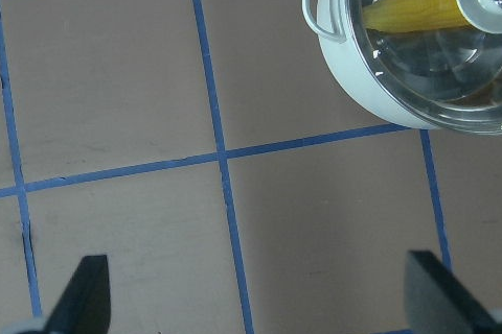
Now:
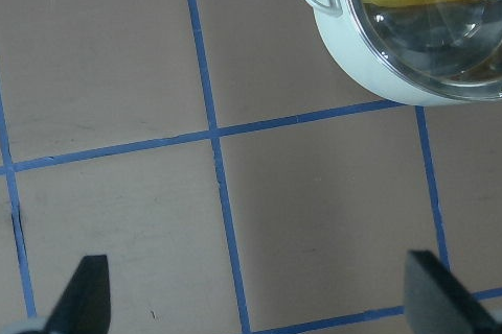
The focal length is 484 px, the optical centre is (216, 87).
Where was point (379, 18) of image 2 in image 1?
[381, 43]
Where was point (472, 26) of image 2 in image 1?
[472, 52]
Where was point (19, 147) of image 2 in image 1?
[31, 168]
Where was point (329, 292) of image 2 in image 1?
[336, 315]
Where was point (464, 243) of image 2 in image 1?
[470, 266]
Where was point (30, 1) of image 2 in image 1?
[45, 26]
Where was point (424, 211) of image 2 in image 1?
[429, 233]
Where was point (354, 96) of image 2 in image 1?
[358, 120]
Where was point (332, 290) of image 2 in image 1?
[338, 313]
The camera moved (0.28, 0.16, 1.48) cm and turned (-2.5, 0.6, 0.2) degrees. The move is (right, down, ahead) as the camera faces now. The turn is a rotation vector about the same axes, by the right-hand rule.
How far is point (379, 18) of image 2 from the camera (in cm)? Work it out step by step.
In image 1: (381, 43)
Lens distortion: small
Corrected for the turn = (381, 43) rotated by (2.5, -0.6, -0.2) degrees = (376, 21)
Parallax in x = 376 - 379 = -3 px, too small to triangulate
Estimated depth: about 49.6 cm
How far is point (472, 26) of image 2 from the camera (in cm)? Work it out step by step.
In image 1: (472, 52)
Lens distortion: small
Corrected for the turn = (472, 52) rotated by (2.5, -0.6, -0.2) degrees = (466, 30)
Parallax in x = 466 - 472 = -6 px, too small to triangulate
Estimated depth: about 50.1 cm
